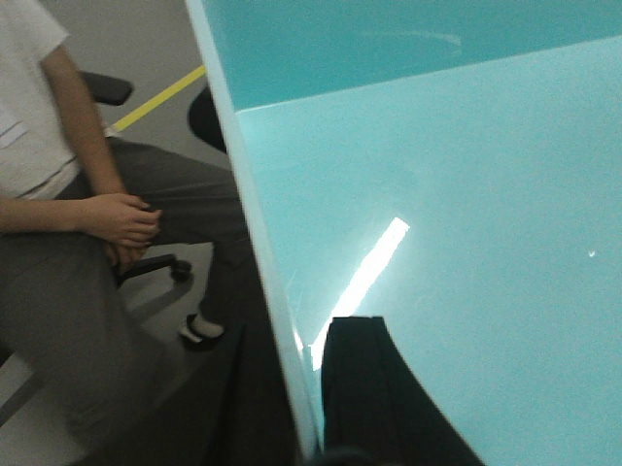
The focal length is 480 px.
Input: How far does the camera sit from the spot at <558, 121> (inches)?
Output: 9.4 in
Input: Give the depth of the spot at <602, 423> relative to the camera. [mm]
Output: 190 mm
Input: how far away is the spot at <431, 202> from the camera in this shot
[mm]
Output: 221 mm
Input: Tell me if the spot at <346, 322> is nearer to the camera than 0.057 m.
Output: nope
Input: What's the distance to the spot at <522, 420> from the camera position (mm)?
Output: 187 mm
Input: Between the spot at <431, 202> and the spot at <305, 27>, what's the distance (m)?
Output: 0.099 m
